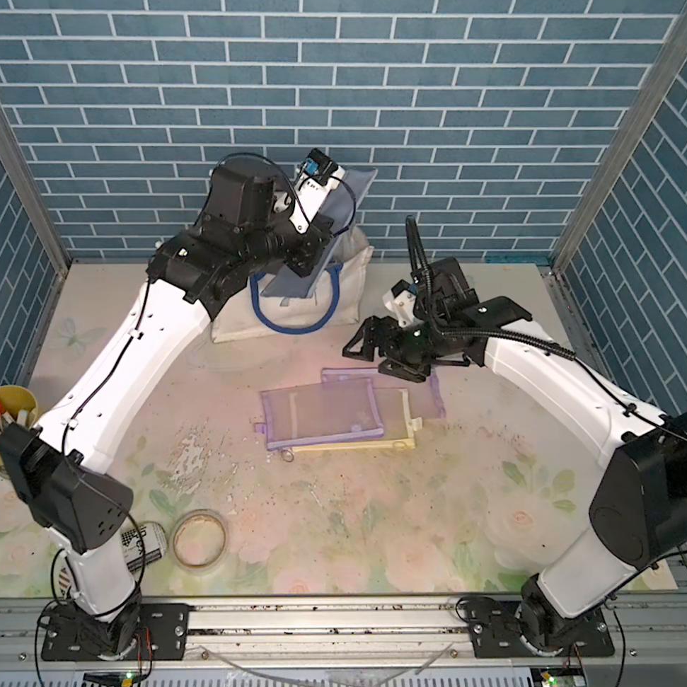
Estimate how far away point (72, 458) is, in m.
0.44
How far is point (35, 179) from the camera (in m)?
1.09
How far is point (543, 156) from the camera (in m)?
1.06
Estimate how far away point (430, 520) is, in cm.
86.3
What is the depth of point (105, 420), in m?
0.46
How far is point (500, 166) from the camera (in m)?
1.07
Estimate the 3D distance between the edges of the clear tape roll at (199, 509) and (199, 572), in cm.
9.0
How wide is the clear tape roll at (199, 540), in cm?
9.3
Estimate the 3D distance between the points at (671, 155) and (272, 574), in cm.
97.4
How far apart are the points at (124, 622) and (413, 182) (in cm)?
92.6
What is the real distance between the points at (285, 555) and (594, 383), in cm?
53.7
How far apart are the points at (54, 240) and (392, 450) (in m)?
0.87
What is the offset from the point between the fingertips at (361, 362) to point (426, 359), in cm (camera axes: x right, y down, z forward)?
7.8, -1.7, -11.1
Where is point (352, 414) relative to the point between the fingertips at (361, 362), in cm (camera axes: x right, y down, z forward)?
0.0, 11.0, 12.1
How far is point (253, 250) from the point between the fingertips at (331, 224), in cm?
18.1
